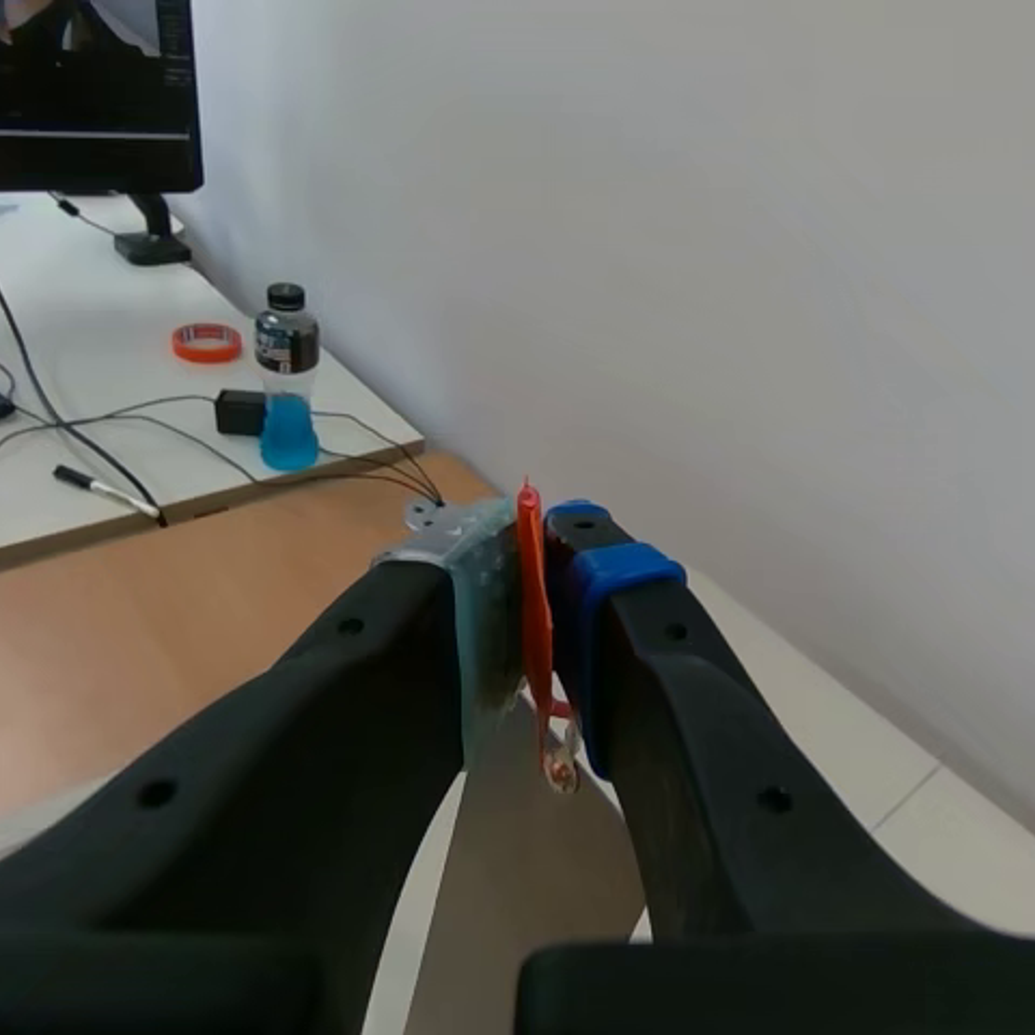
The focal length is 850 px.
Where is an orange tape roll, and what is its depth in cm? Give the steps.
Pixel: (205, 343)
Edge pixels: (171, 343), (242, 343)
Size in pixels = 242 - 171 = 71 px
True size: about 9.4 cm
Depth = focal length * true size / size in pixels = 850 * 9.4 / 71 = 112.5 cm
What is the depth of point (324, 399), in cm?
115.7
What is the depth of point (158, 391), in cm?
109.4
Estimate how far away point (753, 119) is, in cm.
67.3
